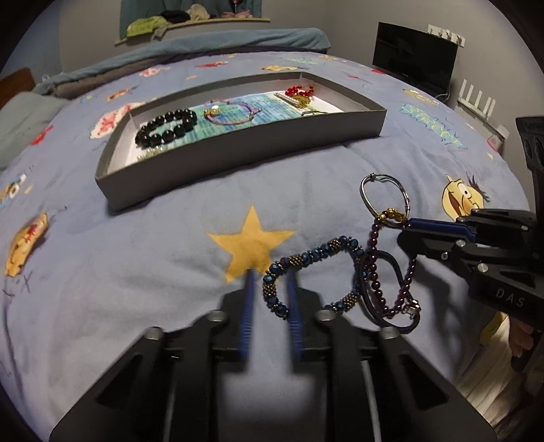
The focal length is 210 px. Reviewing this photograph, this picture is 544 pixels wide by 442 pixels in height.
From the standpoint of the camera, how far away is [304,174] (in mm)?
160

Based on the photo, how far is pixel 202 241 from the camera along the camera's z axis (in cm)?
12.1

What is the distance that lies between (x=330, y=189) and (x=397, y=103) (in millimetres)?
380

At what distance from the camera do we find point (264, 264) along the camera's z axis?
11.8cm

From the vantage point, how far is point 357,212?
140mm

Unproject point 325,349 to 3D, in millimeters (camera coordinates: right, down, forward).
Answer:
(19, 44, 64)

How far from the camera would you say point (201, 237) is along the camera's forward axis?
0.123 metres

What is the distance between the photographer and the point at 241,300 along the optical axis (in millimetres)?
92

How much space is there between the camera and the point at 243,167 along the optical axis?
0.537ft

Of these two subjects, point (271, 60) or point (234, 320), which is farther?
point (271, 60)

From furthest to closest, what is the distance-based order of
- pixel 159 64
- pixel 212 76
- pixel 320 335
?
1. pixel 159 64
2. pixel 212 76
3. pixel 320 335

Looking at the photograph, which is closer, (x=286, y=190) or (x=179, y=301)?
(x=179, y=301)

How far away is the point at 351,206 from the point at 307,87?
0.259 meters

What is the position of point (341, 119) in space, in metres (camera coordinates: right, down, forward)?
(0.065, -0.099, 0.171)

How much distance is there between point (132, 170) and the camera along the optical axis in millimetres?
124

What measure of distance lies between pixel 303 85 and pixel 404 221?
0.287 metres

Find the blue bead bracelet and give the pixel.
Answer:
(306,258)

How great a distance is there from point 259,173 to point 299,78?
0.260 metres

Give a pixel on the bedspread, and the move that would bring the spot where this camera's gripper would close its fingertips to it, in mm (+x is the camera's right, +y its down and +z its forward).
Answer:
(136, 237), offset (-91, -26, -11)
